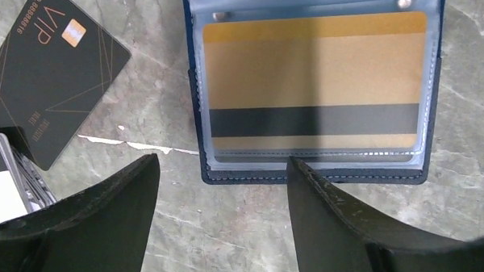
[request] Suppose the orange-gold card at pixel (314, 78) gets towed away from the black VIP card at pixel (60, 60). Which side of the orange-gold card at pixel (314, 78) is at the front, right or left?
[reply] right
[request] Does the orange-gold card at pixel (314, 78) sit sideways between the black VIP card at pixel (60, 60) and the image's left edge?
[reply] no
